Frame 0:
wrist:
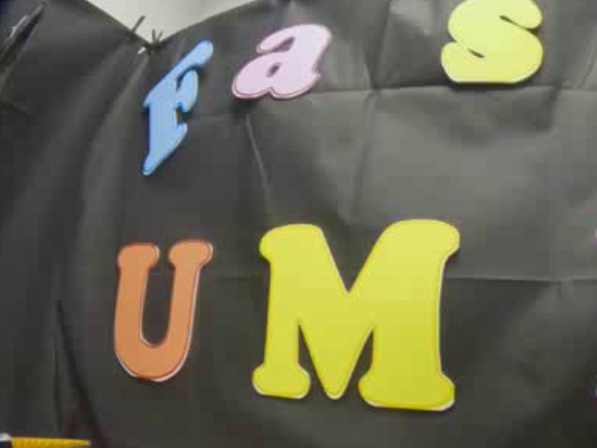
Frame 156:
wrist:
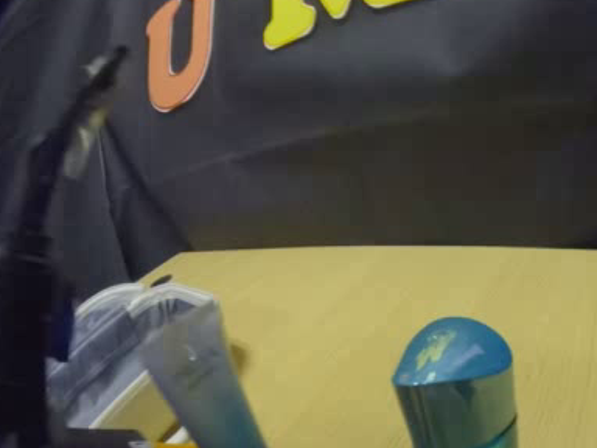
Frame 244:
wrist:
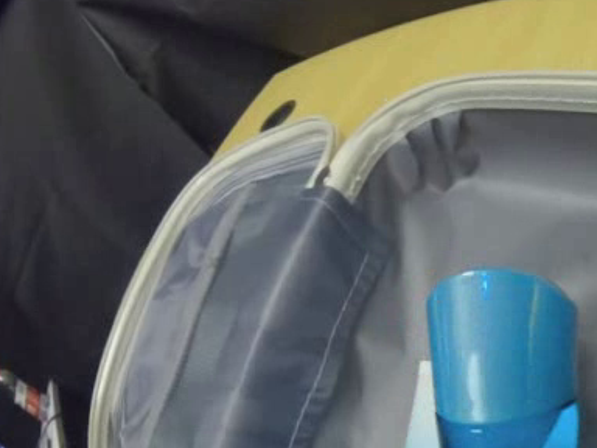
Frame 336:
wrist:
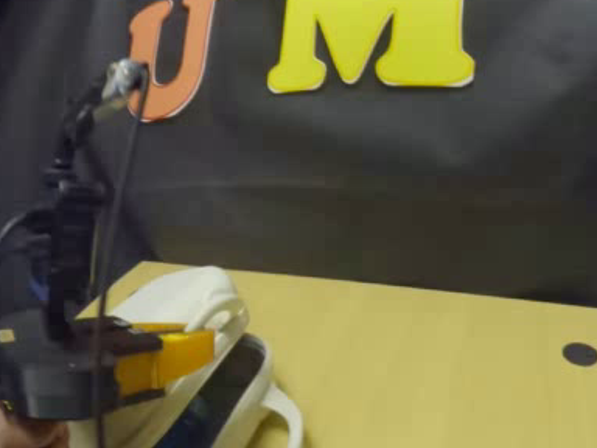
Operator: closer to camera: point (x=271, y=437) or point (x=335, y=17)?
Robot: point (x=271, y=437)
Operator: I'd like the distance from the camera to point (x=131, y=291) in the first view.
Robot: 1078 millimeters
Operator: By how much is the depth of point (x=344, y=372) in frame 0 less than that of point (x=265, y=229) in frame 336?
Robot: 169 millimeters
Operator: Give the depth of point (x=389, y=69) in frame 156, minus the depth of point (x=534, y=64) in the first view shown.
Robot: -129 millimeters
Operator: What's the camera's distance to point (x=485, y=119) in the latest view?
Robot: 730 millimeters
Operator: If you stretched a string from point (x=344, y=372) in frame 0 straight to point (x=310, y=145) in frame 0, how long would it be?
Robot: 459 millimeters
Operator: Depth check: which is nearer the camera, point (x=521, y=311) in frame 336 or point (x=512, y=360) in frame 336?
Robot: point (x=512, y=360) in frame 336
